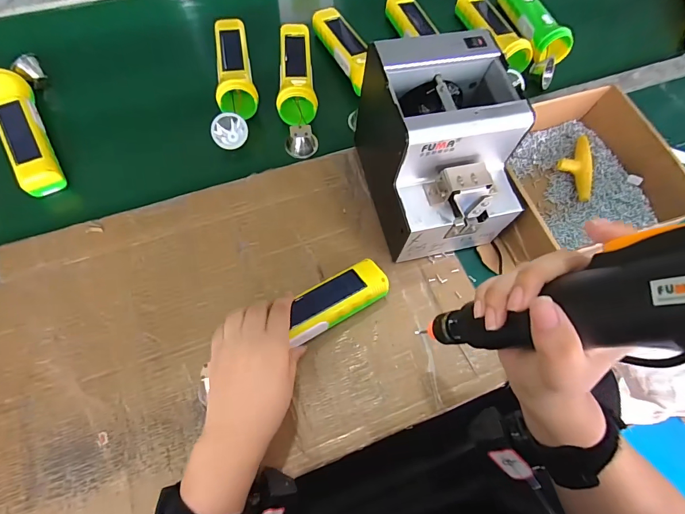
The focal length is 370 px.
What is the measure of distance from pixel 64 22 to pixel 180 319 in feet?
2.099

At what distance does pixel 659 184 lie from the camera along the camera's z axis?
45.3 cm

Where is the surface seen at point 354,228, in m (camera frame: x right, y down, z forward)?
(0.014, -0.032, 0.449)

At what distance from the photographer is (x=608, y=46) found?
5.067 ft

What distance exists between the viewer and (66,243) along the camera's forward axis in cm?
41.3

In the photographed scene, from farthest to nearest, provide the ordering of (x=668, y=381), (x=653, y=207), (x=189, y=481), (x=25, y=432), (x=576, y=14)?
(x=576, y=14) → (x=668, y=381) → (x=653, y=207) → (x=25, y=432) → (x=189, y=481)

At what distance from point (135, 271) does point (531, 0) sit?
27.86 inches

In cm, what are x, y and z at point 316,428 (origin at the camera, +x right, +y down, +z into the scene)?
(-2.5, 16.9, 35.0)

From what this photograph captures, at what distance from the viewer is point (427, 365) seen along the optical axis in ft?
1.263

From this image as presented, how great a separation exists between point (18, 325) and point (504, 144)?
1.749 ft

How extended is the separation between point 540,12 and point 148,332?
0.704 m

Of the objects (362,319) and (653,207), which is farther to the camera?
(653,207)

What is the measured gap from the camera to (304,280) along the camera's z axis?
0.419m

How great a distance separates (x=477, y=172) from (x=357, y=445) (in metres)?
0.291

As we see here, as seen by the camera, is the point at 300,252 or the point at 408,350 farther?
the point at 300,252

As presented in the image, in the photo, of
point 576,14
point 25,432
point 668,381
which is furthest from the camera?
point 576,14

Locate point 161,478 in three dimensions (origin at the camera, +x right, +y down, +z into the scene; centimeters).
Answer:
(-16.7, 20.4, 32.4)

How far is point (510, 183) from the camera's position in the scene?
40.9 centimetres

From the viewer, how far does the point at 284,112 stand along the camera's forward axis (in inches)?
19.66

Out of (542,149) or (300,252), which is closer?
(300,252)

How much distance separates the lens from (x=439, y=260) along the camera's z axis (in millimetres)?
438

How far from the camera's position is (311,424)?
0.352m

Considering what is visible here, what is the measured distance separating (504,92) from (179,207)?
0.371 metres
